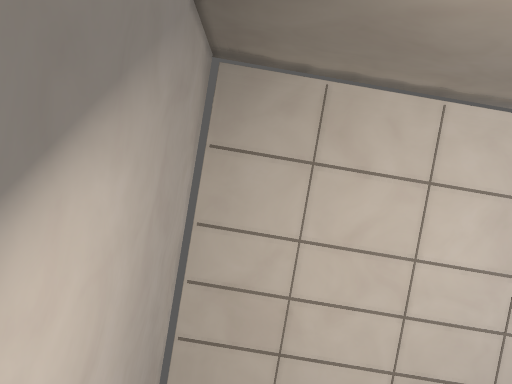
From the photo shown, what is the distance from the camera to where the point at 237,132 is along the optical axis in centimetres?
221.0

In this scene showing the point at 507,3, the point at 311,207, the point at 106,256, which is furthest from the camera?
the point at 311,207

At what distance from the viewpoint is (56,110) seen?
25.98 inches

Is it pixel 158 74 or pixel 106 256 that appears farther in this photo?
pixel 158 74

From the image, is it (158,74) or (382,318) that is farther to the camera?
(382,318)

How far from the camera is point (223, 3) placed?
60.15 inches

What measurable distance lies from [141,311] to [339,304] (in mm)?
1101

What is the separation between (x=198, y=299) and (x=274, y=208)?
1.993 feet

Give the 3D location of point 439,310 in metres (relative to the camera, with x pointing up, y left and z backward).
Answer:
(-0.610, -0.944, -2.264)

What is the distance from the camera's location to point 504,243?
7.376ft

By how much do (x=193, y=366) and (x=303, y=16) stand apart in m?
1.752

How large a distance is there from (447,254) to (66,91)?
207.4cm

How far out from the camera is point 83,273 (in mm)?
897

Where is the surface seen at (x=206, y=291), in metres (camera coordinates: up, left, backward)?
(-0.509, 0.253, -2.251)

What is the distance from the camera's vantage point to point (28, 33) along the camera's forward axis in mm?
551

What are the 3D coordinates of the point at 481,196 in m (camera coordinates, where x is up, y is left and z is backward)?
(-0.023, -1.145, -2.235)

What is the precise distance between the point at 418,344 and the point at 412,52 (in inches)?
57.59

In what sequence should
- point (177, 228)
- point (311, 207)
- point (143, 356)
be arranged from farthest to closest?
point (311, 207) > point (177, 228) > point (143, 356)

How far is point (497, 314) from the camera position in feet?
7.438

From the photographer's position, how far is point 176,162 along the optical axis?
1.754m

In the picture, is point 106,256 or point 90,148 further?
point 106,256

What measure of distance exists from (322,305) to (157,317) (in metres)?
0.838

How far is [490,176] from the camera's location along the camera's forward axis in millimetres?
2230
